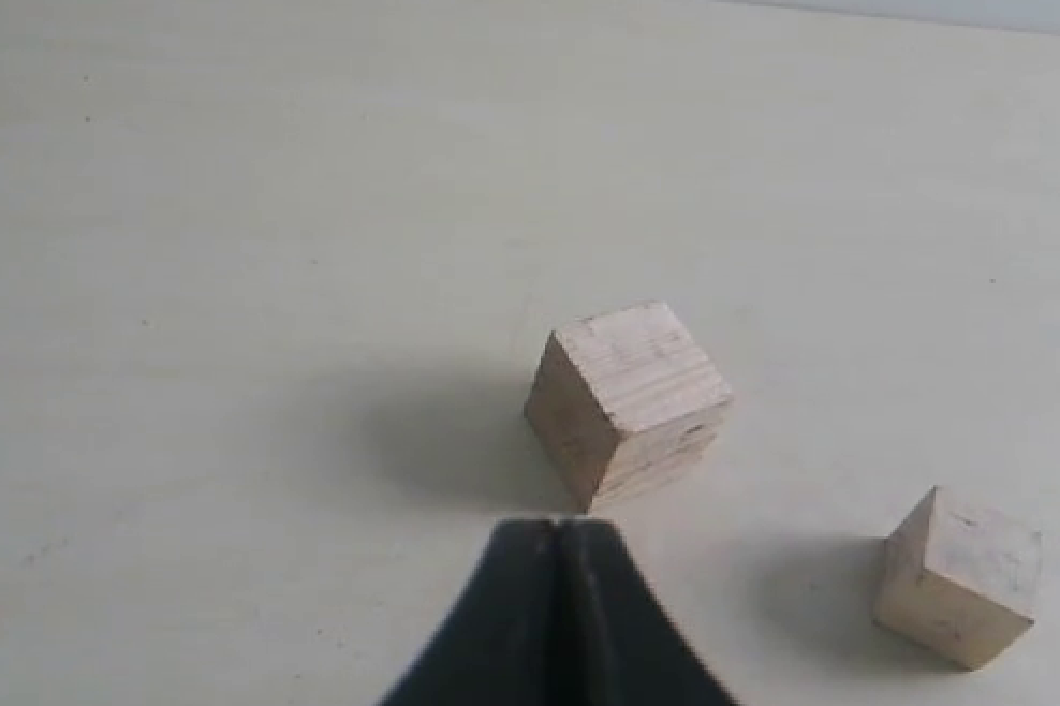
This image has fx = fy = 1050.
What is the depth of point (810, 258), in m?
0.503
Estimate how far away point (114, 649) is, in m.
0.314
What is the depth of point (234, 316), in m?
0.403
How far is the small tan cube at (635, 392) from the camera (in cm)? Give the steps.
Physical size ≈ 6.6 cm
Opposite edges: (545, 445), (703, 353)
Size in the image = √((703 - 545)² + (445 - 353)²) = 183 px
Depth = focal length · physical size / size in the image = 1050 · 6.6 / 183 = 37.9 cm
